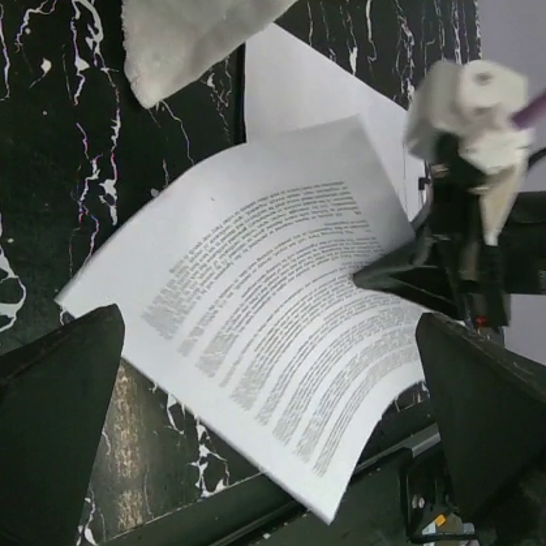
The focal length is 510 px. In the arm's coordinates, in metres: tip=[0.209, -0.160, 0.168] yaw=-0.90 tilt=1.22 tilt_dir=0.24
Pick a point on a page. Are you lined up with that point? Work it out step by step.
Page: pixel (253, 325)
Going straight down, the gripper lands at: (35, 326)
Error right in the picture ≈ 0.148 m
Error up in the picture ≈ 0.004 m
Picture right, in the arm's axes = (cos(yaw), sin(yaw)) = (cos(-0.90), sin(-0.90)) = (0.622, -0.783)
Picture up, in the arm's axes = (-sin(yaw), cos(yaw)) = (0.783, 0.622)
Move = error right * picture right + error up * picture up = 0.148 * (0.622, -0.783) + 0.004 * (0.783, 0.622) = (0.095, -0.113) m
New position = tip + move = (0.209, -0.160) + (0.095, -0.113) = (0.304, -0.273) m
Distance to move = sqrt(0.095^2 + (-0.113)^2) = 0.148 m
Lined up (within 0.02 m)? 0.148 >= 0.02, so no
